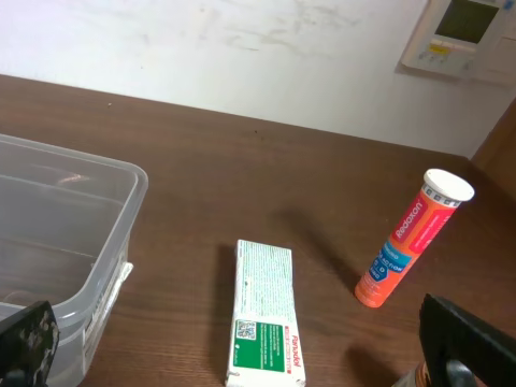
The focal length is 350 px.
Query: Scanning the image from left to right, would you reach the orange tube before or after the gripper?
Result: after
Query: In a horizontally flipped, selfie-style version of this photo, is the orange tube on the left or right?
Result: left
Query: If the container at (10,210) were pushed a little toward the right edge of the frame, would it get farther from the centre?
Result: no
